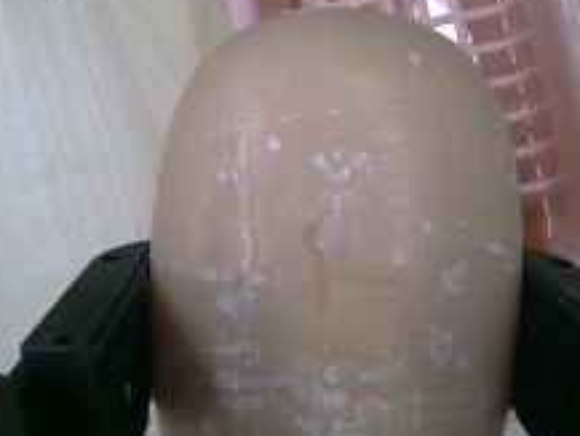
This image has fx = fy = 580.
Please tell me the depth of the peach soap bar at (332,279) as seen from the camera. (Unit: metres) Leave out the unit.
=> 0.070
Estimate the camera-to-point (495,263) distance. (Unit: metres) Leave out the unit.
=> 0.076
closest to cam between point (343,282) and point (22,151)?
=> point (343,282)
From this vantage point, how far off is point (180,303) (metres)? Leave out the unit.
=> 0.076
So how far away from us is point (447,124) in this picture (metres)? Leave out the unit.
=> 0.073
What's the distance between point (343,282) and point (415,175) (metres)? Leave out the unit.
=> 0.015
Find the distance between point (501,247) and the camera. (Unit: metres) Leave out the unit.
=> 0.077
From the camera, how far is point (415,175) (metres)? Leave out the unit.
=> 0.070
